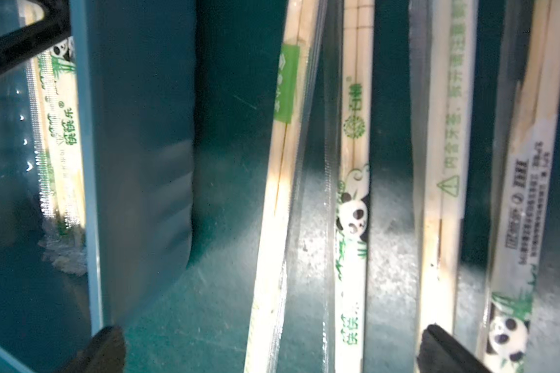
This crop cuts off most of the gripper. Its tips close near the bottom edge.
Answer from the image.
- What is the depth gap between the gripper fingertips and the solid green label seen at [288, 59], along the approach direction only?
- 68 millimetres.
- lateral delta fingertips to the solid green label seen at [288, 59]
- Right: 9 millimetres.
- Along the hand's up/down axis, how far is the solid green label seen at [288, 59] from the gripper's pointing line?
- Up: 66 millimetres.
